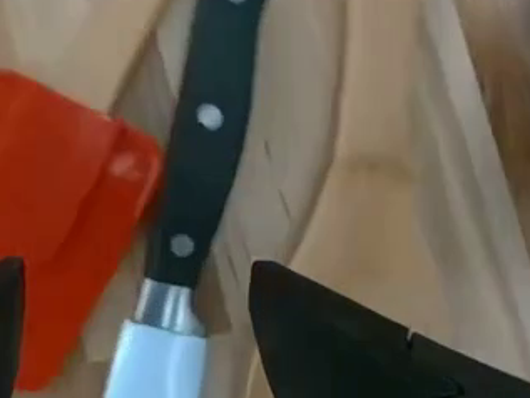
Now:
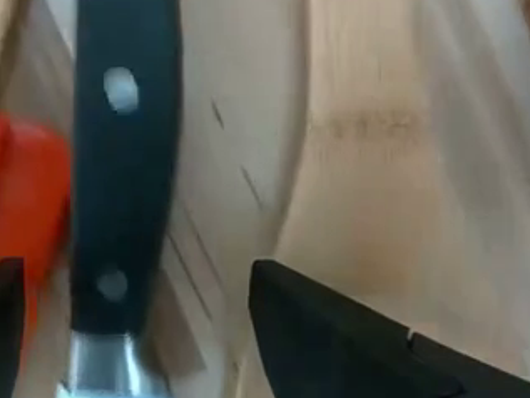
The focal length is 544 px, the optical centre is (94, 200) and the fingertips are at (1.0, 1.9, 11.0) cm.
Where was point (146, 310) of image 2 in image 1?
[200, 271]
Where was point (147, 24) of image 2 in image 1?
[231, 77]
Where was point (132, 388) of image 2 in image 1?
[181, 330]
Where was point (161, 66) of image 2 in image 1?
[237, 106]
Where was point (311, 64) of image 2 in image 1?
[340, 124]
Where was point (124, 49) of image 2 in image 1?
[213, 91]
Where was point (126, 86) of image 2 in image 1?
[213, 114]
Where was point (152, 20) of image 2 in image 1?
[236, 78]
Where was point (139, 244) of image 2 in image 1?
[203, 225]
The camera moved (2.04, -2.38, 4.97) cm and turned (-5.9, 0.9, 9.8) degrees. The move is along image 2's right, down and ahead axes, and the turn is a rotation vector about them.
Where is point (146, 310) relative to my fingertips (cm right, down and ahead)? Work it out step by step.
Match in image 1: (200, 271)
Lens distortion: small
Without the rotation = (200, 271) rotated by (5.9, -0.9, -9.8) degrees = (196, 197)
Parallax in y = 197 - 310 = -113 px
Pixels from centre = 197 - 200 = -3 px
Depth = (focal length * move down - pixels from centre * move ahead) / parallax = (544 * (-2.38) - (-3) * 4.97) / (-113) = (-1294.72 - (-14.91)) / (-113) = -1279.81 / (-113) = 11.3 cm
Right of the camera = (x - centre x) * depth / focal length = (146 - 94) * 11.3 / 544 = 1.1 cm
Down from the camera = (y - centre y) * depth / focal length = (310 - 200) * 11.3 / 544 = 2.3 cm
Offset = (right, down, depth) - fingertips = (1.1, 2.3, 11.3) - (1.0, 1.9, 11.0) = (0.1, 0.4, 0.3) cm
Between the fingers? yes
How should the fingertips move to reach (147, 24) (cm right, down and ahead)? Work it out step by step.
Match in image 1: (231, 77)
Lens distortion: small
Without the rotation = (231, 77) rotated by (5.9, -0.9, -9.8) degrees = (198, -4)
Parallax in x = 198 - 147 = 51 px
Pixels from centre = 198 - 94 = 104 px
Depth = (focal length * move right - pixels from centre * move ahead) / parallax = (544 * 2.04 - 104 * 4.97) / 51 = (1109.76 - 516.88) / 51 = 592.88 / 51 = 11.6 cm
Right of the camera = (x - centre x) * depth / focal length = (147 - 94) * 11.6 / 544 = 1.1 cm
Down from the camera = (y - centre y) * depth / focal length = (24 - 200) * 11.6 / 544 = -3.8 cm
Offset = (right, down, depth) - fingertips = (1.1, -3.8, 11.6) - (1.0, 1.9, 11.0) = (0.1, -5.7, 0.6) cm
Between the fingers? no
